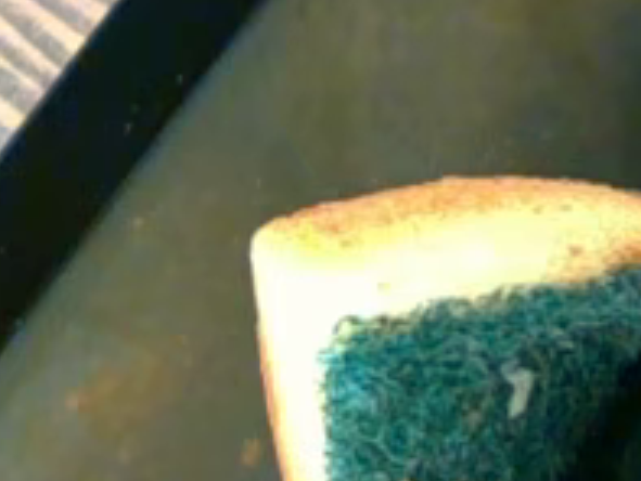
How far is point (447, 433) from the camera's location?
0.069 meters

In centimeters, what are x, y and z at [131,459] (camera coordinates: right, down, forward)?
(-4.0, 4.8, 23.9)

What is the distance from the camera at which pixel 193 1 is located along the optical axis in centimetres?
23.9

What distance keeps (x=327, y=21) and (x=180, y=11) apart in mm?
37

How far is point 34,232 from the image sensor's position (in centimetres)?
23.6

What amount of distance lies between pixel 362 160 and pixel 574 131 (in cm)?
5.0

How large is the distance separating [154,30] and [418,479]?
179 millimetres

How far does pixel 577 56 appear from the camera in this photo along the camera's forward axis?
0.809 feet

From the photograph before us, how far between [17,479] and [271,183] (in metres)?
0.085

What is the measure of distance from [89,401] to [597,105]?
13.3 cm

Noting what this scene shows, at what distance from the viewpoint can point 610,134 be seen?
9.49 inches

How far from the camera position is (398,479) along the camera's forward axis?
69 mm

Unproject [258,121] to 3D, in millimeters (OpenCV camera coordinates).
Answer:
(-13, -27, 252)

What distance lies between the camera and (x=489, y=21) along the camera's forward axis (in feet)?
0.824

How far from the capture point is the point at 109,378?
0.244 metres

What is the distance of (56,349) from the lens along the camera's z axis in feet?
0.810

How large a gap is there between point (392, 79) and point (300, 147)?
27mm

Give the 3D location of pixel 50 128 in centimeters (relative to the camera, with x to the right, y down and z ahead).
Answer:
(-5.2, -2.2, 22.3)
